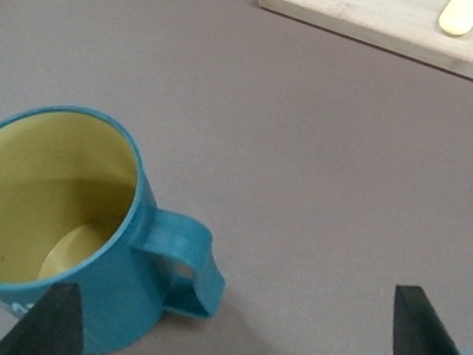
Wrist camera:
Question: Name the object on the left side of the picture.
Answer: A blue cup with a handle

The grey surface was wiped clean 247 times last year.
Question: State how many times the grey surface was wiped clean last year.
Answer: The grey surface was wiped clean 247 times last year.

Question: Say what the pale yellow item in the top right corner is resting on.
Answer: A light wooden board

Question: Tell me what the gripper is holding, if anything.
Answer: Nothing

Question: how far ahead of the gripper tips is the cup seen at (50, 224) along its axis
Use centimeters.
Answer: I'd say 12.1 cm.

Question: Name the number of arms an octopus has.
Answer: Eight

